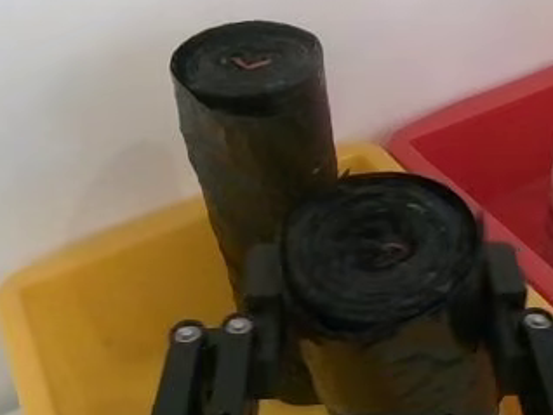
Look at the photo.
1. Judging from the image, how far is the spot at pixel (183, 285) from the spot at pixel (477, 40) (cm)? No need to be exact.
19 centimetres
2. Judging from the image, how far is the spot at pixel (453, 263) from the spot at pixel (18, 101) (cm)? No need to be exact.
18 centimetres
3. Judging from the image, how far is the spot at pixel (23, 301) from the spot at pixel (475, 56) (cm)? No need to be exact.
24 centimetres
